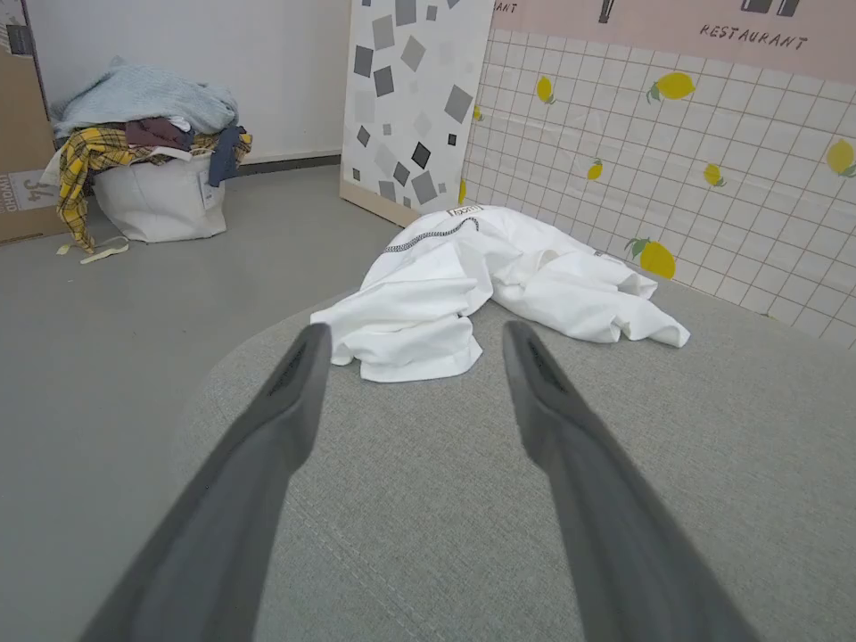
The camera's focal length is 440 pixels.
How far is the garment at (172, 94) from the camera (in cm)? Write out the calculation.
True size ≈ 40.3 cm
Edges: (71, 97), (230, 93)
Size in the image = √((230 − 71)² + (97 − 93)²) = 159 px
Distance = focal length × true size ÷ size in the image = 440 × 40.3 ÷ 159 = 111.5 cm
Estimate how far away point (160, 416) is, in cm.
74.5
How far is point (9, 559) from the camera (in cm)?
52.1
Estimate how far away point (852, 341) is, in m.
0.796
